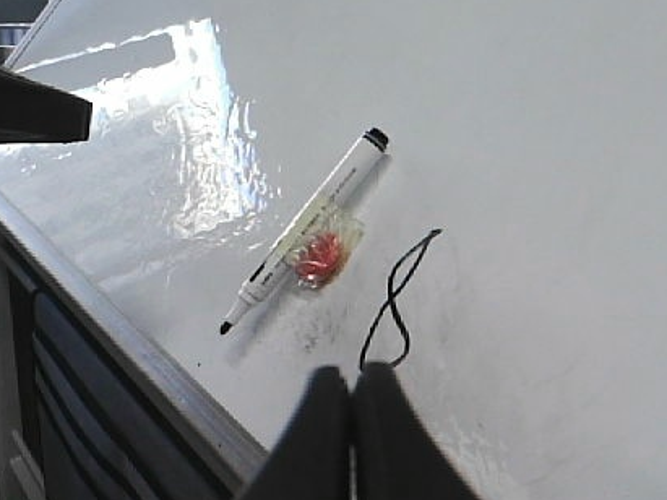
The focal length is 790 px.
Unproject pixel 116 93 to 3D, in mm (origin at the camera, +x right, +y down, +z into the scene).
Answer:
(-191, -138, 699)

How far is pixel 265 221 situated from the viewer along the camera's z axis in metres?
0.483

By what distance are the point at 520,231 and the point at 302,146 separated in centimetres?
17.8

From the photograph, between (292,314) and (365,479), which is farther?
(292,314)

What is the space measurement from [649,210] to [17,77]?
0.299 m

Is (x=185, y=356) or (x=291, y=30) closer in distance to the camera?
(x=185, y=356)

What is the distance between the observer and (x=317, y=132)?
1.598ft

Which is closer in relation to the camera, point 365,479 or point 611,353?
point 365,479

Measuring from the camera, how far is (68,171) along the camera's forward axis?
2.265ft

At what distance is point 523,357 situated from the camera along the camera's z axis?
1.083ft

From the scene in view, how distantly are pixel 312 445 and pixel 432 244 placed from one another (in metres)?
0.305

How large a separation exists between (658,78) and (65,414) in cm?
50.7

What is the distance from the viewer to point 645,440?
28.5cm

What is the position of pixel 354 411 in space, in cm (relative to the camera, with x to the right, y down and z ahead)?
(0.3, 1.9, 9.6)

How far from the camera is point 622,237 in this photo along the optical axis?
32.2 cm

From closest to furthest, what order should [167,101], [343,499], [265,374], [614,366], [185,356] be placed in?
[343,499]
[614,366]
[265,374]
[185,356]
[167,101]

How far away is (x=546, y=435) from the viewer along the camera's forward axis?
0.310 meters

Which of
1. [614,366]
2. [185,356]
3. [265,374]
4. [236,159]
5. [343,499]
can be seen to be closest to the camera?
[343,499]

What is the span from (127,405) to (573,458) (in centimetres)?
31.3

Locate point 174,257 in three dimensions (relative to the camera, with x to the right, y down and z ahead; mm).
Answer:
(-105, 5, 529)

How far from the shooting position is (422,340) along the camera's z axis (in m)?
0.368

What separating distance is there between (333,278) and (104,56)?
17.08 inches

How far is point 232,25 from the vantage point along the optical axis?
0.614 metres
